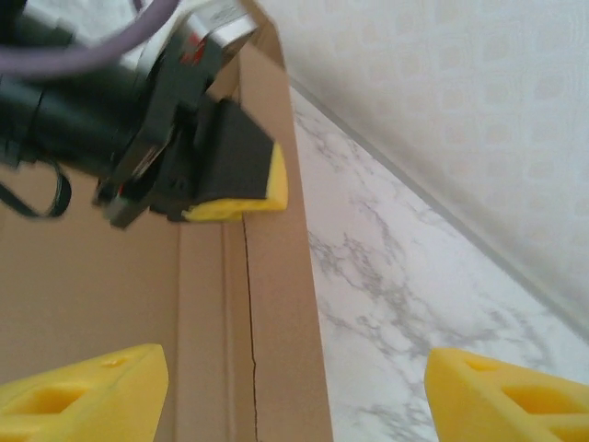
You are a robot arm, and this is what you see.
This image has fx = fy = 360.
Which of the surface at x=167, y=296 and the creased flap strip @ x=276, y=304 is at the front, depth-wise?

the creased flap strip @ x=276, y=304

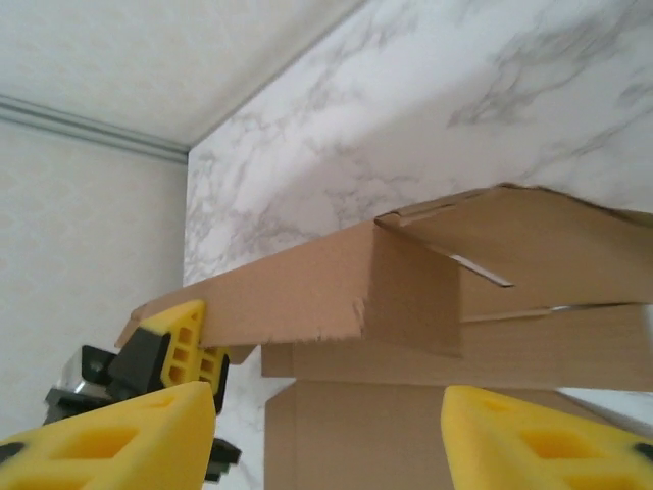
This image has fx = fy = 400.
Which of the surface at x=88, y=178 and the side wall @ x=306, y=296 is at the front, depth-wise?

the side wall @ x=306, y=296

